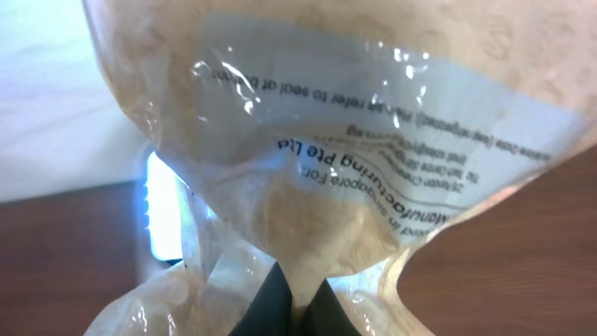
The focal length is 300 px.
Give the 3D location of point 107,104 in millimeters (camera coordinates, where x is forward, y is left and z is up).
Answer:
(226, 142, 47)

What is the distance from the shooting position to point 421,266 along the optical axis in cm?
20.8

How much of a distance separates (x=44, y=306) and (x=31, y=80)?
0.189 meters

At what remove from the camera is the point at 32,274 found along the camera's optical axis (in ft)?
0.909

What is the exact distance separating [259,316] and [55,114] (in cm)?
25.9

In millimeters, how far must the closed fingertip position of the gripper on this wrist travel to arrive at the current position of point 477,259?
167

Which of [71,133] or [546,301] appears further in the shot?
[71,133]

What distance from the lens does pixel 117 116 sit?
0.237 m

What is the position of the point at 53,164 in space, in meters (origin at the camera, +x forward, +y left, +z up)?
(0.294, 0.238, 0.002)

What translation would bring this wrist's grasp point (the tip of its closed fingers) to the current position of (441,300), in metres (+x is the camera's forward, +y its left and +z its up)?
(0.101, -0.095, -0.052)

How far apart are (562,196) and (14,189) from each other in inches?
20.26

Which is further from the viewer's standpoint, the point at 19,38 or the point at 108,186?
the point at 108,186

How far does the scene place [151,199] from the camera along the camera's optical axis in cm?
19.3

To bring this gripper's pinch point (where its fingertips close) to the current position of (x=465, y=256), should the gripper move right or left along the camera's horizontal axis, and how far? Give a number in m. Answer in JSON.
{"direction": "right", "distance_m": 0.117}

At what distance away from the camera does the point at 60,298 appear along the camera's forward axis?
0.257 m

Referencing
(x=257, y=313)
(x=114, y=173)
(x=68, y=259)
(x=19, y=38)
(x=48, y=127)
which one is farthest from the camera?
(x=114, y=173)

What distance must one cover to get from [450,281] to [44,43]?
297 millimetres

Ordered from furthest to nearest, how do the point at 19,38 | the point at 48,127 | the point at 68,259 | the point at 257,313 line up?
1. the point at 68,259
2. the point at 48,127
3. the point at 19,38
4. the point at 257,313

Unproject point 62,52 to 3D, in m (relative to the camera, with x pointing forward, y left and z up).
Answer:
(0.187, 0.146, 0.071)

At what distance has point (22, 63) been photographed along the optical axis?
193 millimetres

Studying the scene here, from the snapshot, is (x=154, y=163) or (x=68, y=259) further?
(x=68, y=259)

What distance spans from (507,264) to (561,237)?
4.1cm

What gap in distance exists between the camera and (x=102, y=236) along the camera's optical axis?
0.282 meters

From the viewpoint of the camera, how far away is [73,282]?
0.863 feet

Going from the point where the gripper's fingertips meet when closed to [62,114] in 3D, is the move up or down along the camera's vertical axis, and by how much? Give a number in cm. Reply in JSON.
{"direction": "up", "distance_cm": 7.6}

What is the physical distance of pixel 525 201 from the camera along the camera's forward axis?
0.216 metres

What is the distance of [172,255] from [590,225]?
0.883ft
